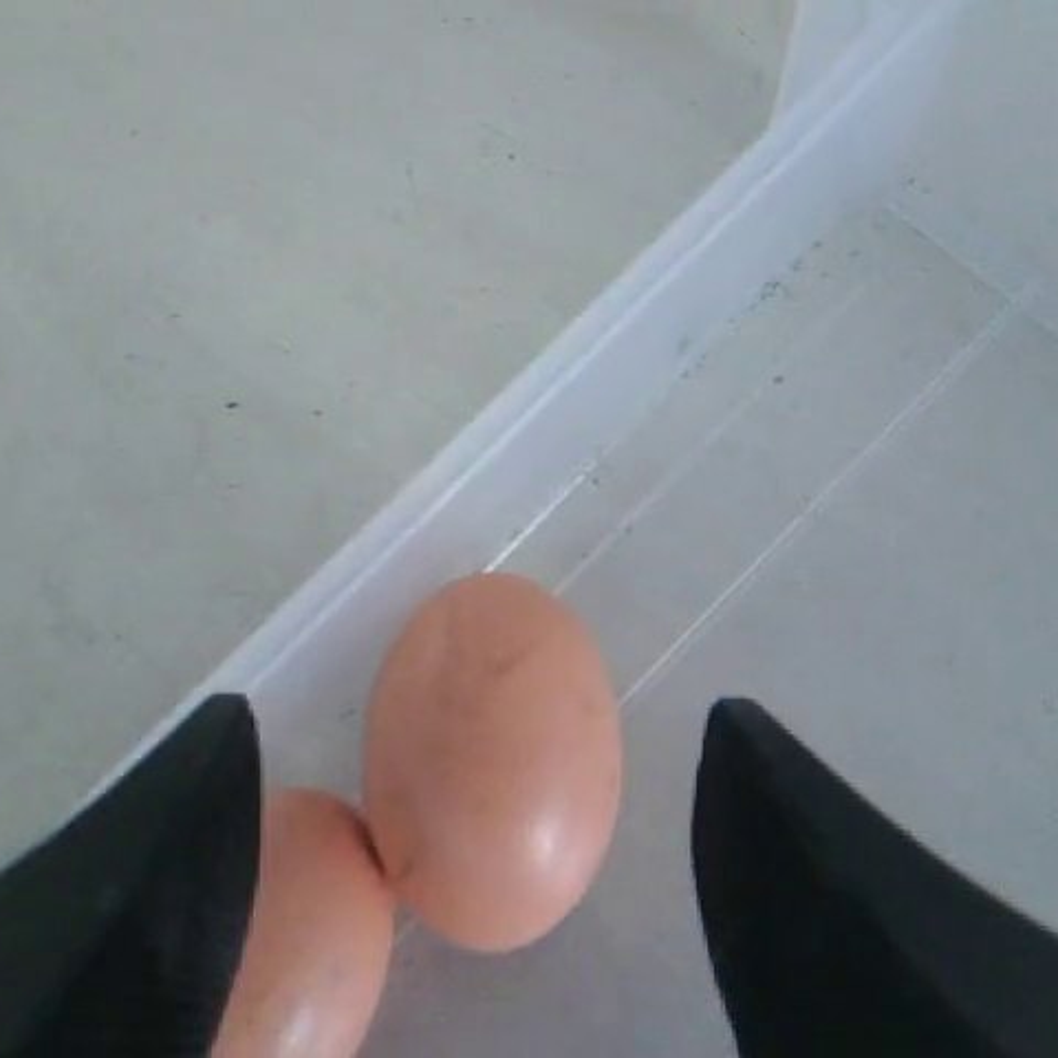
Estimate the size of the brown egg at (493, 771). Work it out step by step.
Physical size ≈ 5.6 cm
Edge pixels: (487, 951), (500, 574)
Apparent size = √((500 − 487)² + (951 − 574)²) = 377 px
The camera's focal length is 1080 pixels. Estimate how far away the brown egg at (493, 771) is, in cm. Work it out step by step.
Depth = focal length × physical size ÷ apparent size = 1080 × 5.6 ÷ 377 = 16.0 cm
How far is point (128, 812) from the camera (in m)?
0.090
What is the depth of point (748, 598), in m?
0.209
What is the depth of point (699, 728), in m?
0.204
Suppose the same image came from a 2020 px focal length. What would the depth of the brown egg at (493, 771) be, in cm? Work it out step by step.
Depth = focal length × physical size ÷ apparent size = 2020 × 5.6 ÷ 377 = 30.0 cm
